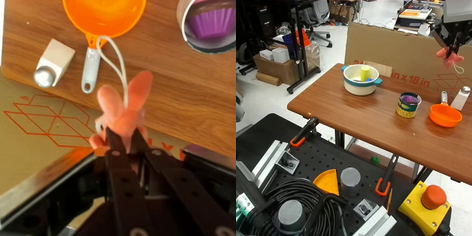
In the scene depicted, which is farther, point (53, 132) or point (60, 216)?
point (53, 132)

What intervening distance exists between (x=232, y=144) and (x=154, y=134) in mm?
114

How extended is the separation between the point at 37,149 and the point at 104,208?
264 millimetres

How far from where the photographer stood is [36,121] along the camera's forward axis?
36.2 centimetres

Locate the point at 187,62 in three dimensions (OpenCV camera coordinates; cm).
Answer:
(8.8, -7.1, 32.5)

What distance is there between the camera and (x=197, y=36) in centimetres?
25.2

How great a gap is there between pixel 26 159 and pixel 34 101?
0.359ft

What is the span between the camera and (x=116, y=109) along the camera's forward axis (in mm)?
169

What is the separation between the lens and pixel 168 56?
32.3cm

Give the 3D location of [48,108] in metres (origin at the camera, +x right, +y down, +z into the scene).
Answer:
(-0.115, -0.016, 0.385)

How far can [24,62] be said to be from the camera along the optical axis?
34.2cm

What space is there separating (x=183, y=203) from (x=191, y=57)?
0.264 m

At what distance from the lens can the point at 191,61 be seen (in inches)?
12.74

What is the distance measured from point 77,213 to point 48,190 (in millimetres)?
28

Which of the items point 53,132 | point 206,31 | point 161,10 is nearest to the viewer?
point 206,31

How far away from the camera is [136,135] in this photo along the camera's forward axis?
15.6cm

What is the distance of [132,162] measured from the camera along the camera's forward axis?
0.144 m

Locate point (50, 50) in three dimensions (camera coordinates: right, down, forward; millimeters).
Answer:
(-84, -84, 291)

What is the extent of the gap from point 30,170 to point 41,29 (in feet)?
0.628

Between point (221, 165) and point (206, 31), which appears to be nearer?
point (221, 165)

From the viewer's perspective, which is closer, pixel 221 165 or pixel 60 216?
pixel 60 216

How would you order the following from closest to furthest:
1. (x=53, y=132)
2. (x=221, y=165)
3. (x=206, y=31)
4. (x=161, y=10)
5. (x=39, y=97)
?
(x=221, y=165) < (x=206, y=31) < (x=161, y=10) < (x=53, y=132) < (x=39, y=97)

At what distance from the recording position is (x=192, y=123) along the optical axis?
0.376 m
